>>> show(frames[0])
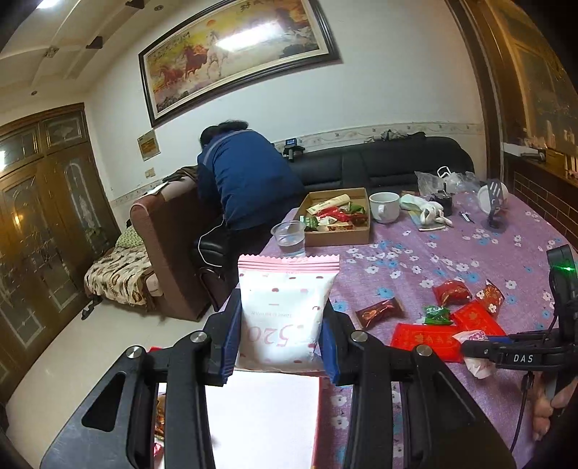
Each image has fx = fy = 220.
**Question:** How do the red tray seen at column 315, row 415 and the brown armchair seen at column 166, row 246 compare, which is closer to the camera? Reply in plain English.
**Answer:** The red tray is closest.

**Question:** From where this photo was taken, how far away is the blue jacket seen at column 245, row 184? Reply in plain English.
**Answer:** 92.1 centimetres or so.

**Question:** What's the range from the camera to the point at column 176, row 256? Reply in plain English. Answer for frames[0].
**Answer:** I'd say 125.7 centimetres.

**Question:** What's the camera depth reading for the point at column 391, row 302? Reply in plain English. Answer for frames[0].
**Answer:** 29.1 centimetres from the camera.

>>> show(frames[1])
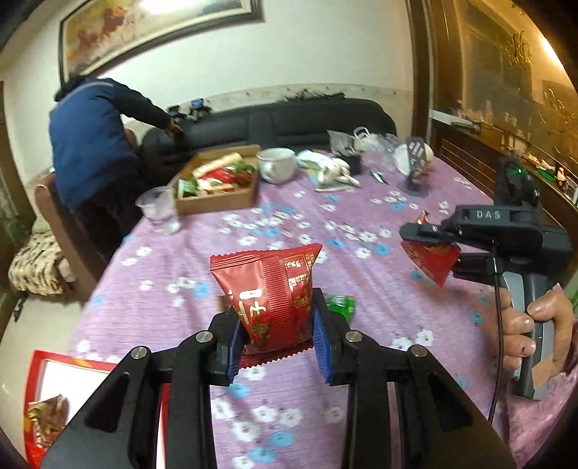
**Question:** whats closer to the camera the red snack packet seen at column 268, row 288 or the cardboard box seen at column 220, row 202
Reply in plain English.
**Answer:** Looks like the red snack packet.

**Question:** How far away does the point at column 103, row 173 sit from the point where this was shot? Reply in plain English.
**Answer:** Roughly 64.8 centimetres.

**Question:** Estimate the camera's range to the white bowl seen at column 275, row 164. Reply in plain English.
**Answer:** 46.3 centimetres from the camera.

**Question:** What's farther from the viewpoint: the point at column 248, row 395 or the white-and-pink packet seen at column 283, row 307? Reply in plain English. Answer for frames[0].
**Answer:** The point at column 248, row 395, it's more distant.

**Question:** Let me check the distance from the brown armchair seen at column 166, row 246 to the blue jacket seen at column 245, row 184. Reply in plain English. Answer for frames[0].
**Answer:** About 64.3 centimetres, straight-line.

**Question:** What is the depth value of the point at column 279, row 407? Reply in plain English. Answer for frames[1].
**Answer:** 15.9 centimetres.

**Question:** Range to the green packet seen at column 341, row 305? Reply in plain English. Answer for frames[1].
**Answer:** Roughly 23.0 centimetres.

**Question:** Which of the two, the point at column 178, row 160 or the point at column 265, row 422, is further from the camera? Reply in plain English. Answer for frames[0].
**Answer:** The point at column 178, row 160, by depth.

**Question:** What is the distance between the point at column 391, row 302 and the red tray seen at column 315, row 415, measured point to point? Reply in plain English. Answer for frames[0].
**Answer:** Around 19.6 centimetres.

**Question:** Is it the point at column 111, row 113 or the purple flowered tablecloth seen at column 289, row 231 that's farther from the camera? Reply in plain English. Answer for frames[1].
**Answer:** The point at column 111, row 113 is further.

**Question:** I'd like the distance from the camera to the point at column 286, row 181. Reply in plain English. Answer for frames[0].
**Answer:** Roughly 95.3 centimetres.

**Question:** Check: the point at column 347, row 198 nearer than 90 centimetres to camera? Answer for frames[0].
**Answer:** yes

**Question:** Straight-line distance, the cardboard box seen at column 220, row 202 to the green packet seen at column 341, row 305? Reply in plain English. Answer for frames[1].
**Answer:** About 29.9 centimetres.

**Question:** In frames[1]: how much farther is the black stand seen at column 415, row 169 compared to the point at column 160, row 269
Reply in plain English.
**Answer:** That's about 10.9 centimetres.

